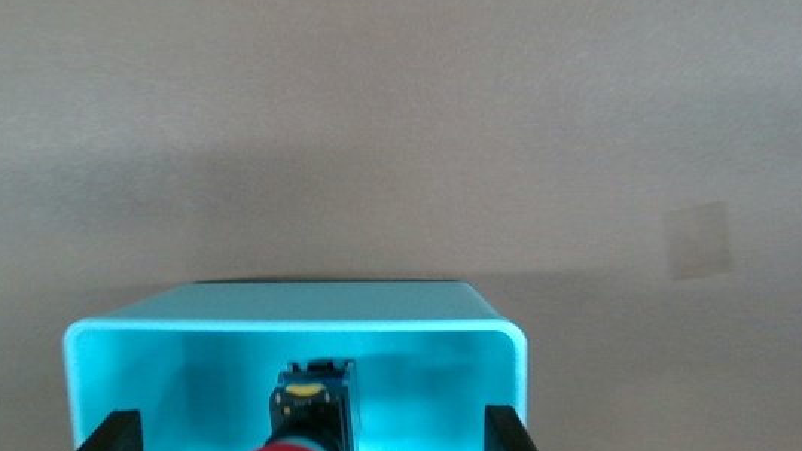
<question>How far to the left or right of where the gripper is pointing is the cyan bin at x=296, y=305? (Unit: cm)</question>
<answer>left 0.9cm</answer>
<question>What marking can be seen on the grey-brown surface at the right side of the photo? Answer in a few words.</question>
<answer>a faint tan square patch</answer>
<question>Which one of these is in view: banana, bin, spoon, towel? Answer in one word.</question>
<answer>bin</answer>
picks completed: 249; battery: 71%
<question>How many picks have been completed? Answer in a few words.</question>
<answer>249 picks</answer>
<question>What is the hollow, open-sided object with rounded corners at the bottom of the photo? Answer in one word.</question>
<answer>bin</answer>
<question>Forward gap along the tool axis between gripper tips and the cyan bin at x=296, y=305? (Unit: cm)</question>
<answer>about 3.5cm</answer>
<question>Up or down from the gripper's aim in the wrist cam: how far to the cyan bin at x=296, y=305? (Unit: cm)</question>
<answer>up 2.4cm</answer>
